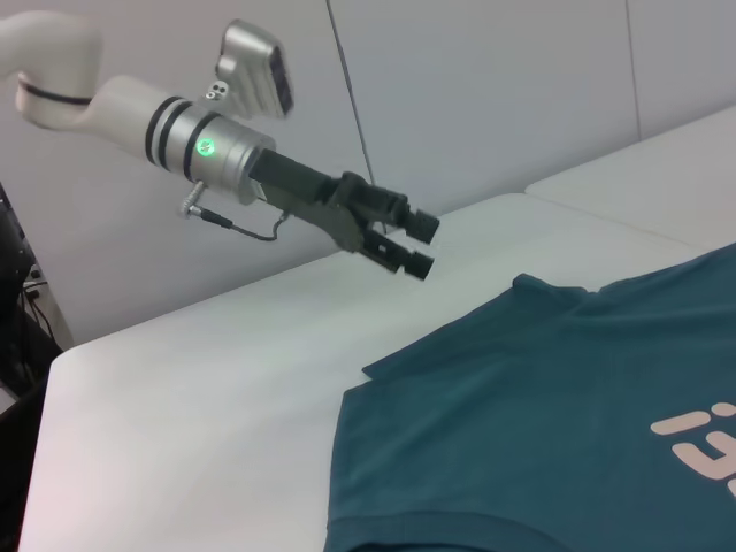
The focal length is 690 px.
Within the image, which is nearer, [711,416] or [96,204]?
[711,416]

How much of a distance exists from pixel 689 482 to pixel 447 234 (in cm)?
52.9

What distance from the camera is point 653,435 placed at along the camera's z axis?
0.410 m

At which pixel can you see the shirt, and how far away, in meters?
[552,392], 0.475 meters

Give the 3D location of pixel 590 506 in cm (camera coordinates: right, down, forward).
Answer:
(11.4, 12.0, 37.2)

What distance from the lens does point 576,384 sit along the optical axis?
0.473 metres

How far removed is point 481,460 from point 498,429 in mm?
31

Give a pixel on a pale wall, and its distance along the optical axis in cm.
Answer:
[495,81], 94.1 cm

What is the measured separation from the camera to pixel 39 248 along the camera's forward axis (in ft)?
2.645

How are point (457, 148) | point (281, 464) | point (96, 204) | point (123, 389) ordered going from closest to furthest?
point (281, 464)
point (123, 389)
point (96, 204)
point (457, 148)

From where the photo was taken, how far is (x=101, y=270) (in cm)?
83.7

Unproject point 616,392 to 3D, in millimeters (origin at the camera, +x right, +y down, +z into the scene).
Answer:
(157, 73, 454)

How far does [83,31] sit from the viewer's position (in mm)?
491

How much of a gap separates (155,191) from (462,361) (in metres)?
0.463

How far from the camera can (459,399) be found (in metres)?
0.499

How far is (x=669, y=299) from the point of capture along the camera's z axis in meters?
0.549

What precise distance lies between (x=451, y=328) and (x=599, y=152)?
552 mm

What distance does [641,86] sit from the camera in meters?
1.025

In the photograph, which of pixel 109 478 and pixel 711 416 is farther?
pixel 109 478
